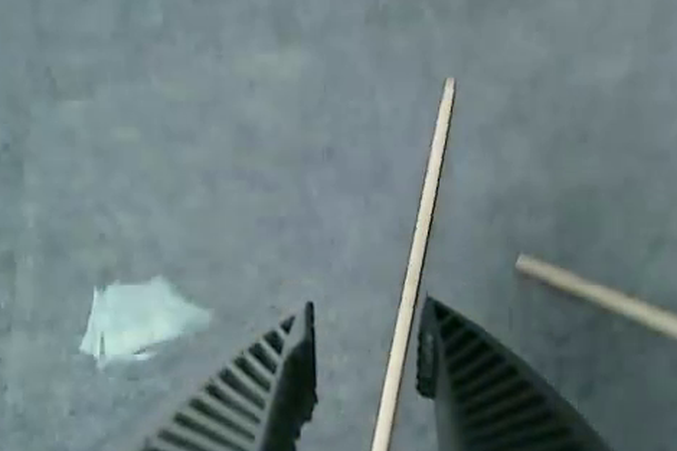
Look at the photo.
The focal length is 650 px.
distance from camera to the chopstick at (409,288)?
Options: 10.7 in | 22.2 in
10.7 in
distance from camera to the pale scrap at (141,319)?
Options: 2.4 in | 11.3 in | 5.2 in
11.3 in
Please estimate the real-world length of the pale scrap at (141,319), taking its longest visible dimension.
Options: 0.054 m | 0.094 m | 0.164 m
0.054 m
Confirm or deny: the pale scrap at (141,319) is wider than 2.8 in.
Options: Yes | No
No
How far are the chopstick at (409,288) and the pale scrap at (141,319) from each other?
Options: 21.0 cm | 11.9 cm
11.9 cm
